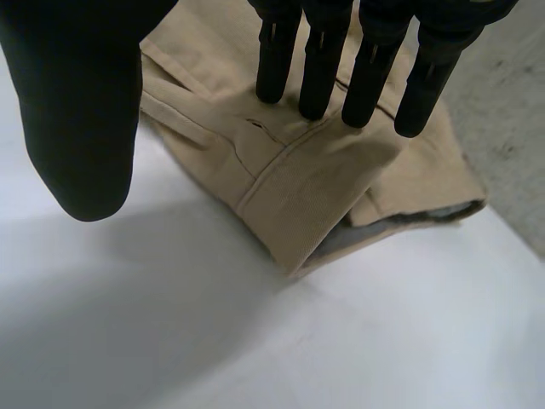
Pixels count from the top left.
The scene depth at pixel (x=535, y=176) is 51.5 cm.
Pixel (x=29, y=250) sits 16.5 cm from the camera.
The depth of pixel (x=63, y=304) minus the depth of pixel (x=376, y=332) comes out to -8.6 cm.
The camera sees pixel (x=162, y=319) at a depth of 17.7 cm.
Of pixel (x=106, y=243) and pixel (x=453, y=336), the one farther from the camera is pixel (x=453, y=336).
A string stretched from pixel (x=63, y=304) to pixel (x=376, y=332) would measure 20.4 cm.
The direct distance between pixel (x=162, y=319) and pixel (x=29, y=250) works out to 7.4 cm.
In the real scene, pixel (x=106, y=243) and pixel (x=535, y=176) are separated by 60.4 cm, point to point.
